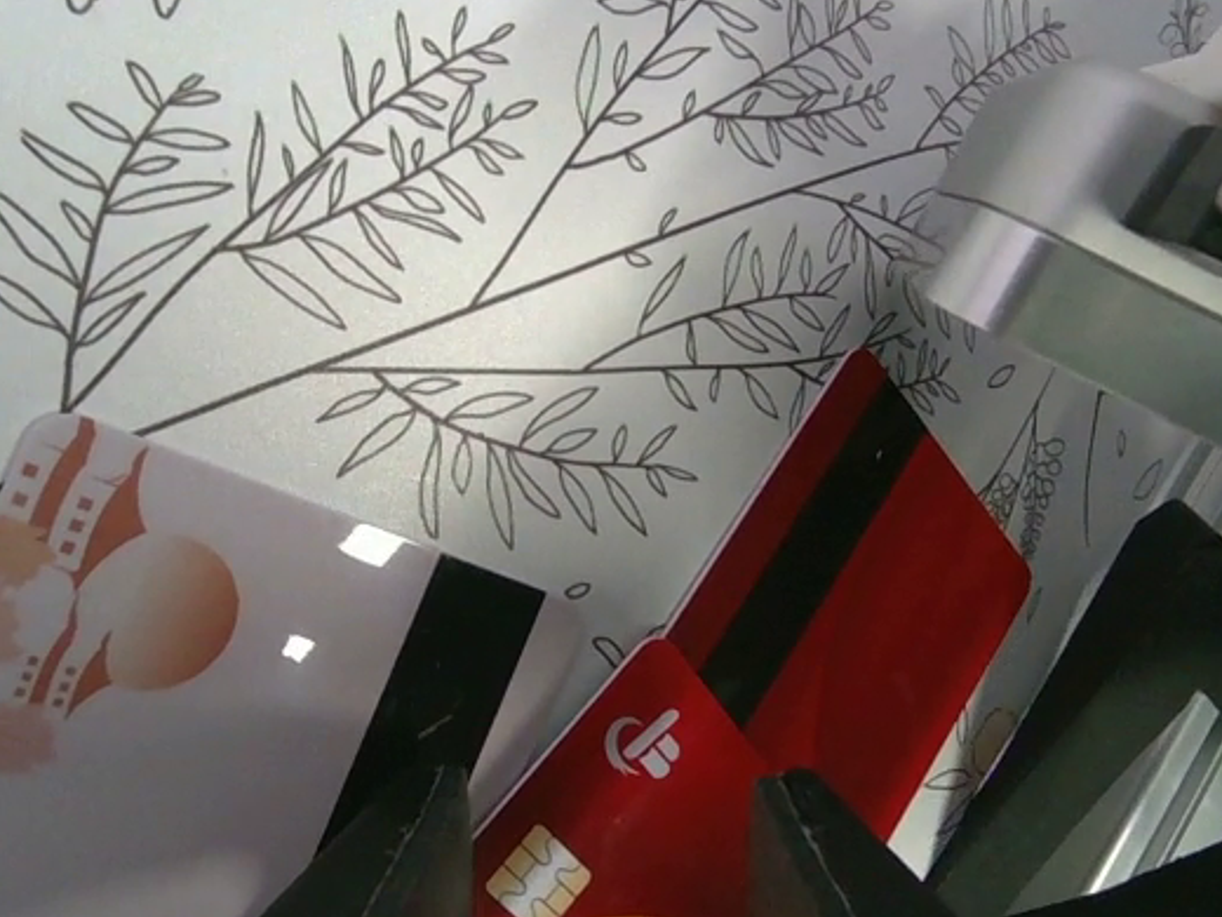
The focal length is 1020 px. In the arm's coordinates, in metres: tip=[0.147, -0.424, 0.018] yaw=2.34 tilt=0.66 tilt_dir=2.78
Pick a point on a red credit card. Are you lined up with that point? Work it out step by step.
Red credit card: at (856, 598)
Spot straight below the gripper: (550, 777)
Offset right in the picture ~ 0.044 m
Offset up in the picture ~ 0.010 m
Picture right, in the arm's axes = (cos(yaw), sin(yaw)) = (cos(2.34), sin(2.34)) = (-0.696, 0.718)
Picture up, in the arm's axes = (-sin(yaw), cos(yaw)) = (-0.718, -0.696)
Move = offset right * picture right + offset up * picture up = 0.044 * (-0.696, 0.718) + 0.010 * (-0.718, -0.696) = (-0.038, 0.025) m
Goal = tip + move = (0.147, -0.424) + (-0.038, 0.025) = (0.109, -0.399) m
Length of the move = sqrt((-0.038)**2 + 0.025**2) = 0.045 m
Lined up (within 0.02 m)? 0.045 >= 0.02, so no
